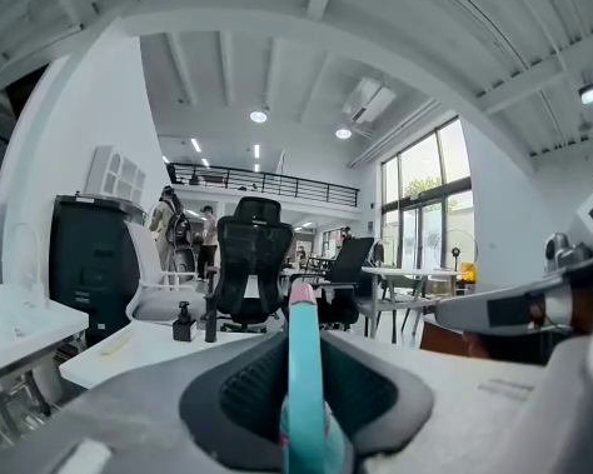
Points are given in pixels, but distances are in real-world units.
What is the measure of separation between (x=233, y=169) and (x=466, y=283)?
667.4 centimetres

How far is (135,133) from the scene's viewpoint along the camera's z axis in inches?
90.11

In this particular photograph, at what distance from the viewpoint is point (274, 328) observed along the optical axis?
1787 millimetres

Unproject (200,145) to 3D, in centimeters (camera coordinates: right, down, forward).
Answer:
(-326.3, -312.3, 566.4)

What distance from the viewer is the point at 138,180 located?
247.0 centimetres

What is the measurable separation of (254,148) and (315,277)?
5740 mm

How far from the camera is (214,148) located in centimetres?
585.0

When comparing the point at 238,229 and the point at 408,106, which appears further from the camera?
the point at 408,106

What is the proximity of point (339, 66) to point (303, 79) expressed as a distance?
103.3cm

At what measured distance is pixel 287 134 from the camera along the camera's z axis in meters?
5.908

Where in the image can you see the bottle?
(303,404)

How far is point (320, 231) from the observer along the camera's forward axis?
687.3 cm

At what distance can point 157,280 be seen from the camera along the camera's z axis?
1034mm

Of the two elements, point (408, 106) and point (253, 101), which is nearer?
point (408, 106)

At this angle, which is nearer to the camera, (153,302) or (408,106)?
(153,302)

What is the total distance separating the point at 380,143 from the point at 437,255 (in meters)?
3.410

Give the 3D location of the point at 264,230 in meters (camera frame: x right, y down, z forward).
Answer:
(-0.206, -0.040, 1.209)

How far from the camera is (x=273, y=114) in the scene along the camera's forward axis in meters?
5.573
